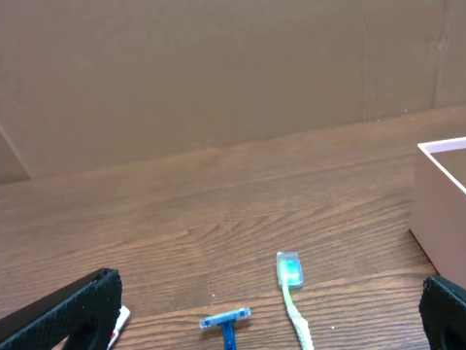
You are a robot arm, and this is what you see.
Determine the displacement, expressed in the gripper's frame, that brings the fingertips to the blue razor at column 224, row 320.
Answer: You'd move 0.037 m to the left, 0.150 m down and 0.110 m forward.
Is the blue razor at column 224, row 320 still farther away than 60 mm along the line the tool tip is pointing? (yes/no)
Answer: Yes.
